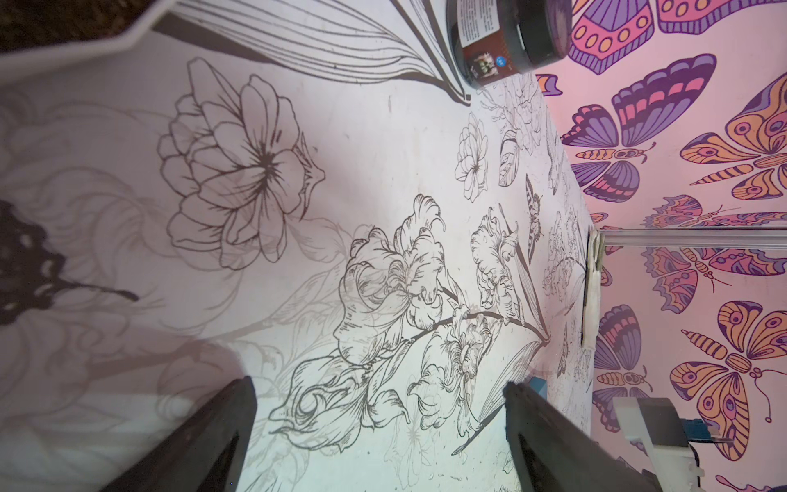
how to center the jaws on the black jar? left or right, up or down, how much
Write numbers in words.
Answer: right eight centimetres, then up twelve centimetres
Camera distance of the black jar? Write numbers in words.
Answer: seventeen centimetres
